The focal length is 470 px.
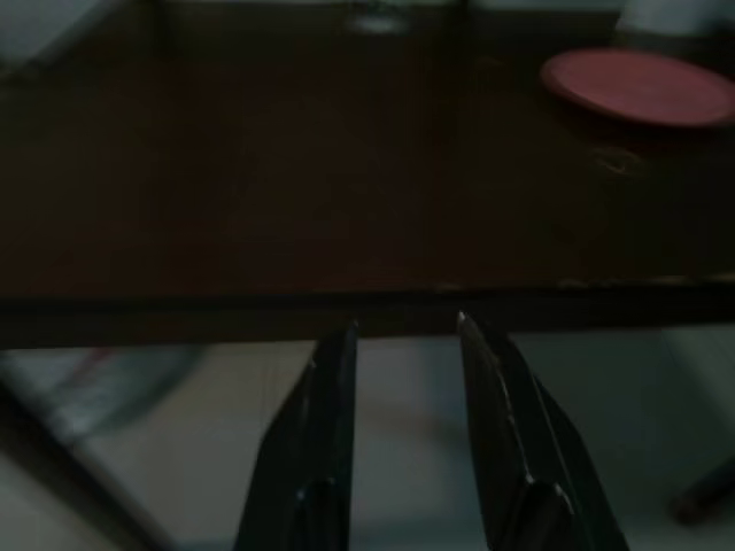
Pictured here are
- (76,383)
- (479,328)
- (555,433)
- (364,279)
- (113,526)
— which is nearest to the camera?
(555,433)

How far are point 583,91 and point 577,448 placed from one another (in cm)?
55.6

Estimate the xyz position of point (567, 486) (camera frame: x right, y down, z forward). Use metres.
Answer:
(0.026, 0.029, 0.064)

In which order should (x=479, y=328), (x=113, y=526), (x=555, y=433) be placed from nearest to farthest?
(x=555, y=433) → (x=479, y=328) → (x=113, y=526)

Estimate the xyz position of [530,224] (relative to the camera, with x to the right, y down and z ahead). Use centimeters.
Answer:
(12.0, -3.7, 36.0)

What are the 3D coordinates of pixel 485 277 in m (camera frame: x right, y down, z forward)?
(0.076, 0.003, 0.319)

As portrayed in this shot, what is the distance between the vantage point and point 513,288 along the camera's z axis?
1.031ft

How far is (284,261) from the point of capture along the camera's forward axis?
12.83 inches

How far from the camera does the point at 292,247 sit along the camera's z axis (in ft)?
1.10

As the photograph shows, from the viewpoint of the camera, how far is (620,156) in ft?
1.43

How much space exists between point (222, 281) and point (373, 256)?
104 mm

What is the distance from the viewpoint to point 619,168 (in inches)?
16.53

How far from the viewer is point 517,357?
9.1 cm

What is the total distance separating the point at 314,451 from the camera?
0.224ft

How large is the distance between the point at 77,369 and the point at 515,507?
1.09 meters

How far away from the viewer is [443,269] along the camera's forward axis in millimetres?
323

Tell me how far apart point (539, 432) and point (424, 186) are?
33.7 cm

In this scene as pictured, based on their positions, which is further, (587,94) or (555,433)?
(587,94)

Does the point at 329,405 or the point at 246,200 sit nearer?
the point at 329,405

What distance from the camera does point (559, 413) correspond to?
0.08m

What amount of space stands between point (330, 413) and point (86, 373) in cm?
107.3

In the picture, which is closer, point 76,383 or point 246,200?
point 246,200

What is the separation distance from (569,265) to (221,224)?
25.5 cm
